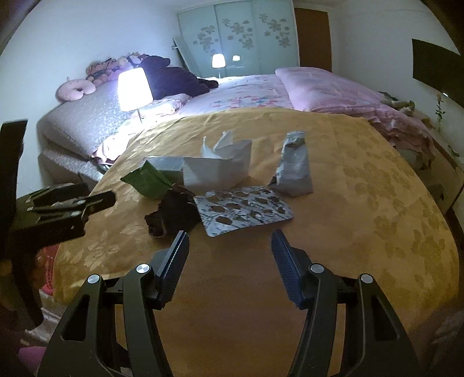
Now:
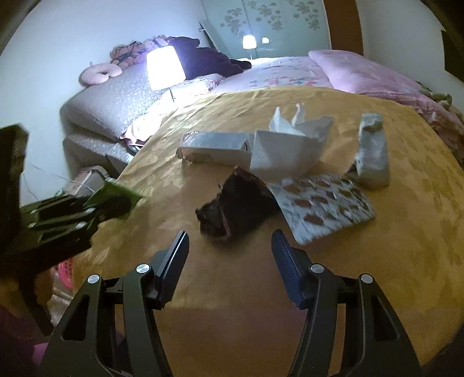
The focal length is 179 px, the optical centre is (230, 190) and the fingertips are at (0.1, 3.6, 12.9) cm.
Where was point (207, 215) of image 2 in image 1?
[153, 221]
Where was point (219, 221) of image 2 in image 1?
[160, 225]
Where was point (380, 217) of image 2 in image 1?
[299, 219]
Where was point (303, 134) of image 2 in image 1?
[219, 157]
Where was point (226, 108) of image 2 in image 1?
[181, 132]
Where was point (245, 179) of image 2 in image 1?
[177, 193]
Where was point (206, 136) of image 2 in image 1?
[158, 160]
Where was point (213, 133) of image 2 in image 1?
[164, 157]
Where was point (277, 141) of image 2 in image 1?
[200, 164]
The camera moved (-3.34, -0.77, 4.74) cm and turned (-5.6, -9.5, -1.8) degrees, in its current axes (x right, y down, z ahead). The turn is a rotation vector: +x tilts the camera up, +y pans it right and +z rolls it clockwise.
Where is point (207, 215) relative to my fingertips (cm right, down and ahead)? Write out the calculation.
In image 1: (153, 221)
Lens distortion: too large to triangulate
Depth by eye ≈ 13.2 cm
Right of the camera = (x − centre x) × depth ÷ focal length = (207 − 230) × 13.2 ÷ 179 = -1.7 cm
Down from the camera = (y − centre y) × depth ÷ focal length = (215 − 190) × 13.2 ÷ 179 = 1.8 cm
From the fingertips = (right, down, depth) − fingertips = (-1.7, 1.8, 13.2) − (0.1, 3.6, 12.9) = (-1.8, -1.8, 0.3) cm
Between the fingers? maybe
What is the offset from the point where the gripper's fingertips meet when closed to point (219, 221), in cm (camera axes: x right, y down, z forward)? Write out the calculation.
In image 1: (160, 225)
Lens distortion: too large to triangulate
Depth by eye ≈ 12.6 cm
Right of the camera = (x − centre x) × depth ÷ focal length = (219 − 230) × 12.6 ÷ 179 = -0.8 cm
Down from the camera = (y − centre y) × depth ÷ focal length = (221 − 190) × 12.6 ÷ 179 = 2.2 cm
From the fingertips = (right, down, depth) − fingertips = (-0.8, 2.2, 12.6) − (0.1, 3.6, 12.9) = (-0.9, -1.4, -0.3) cm
Between the fingers? maybe
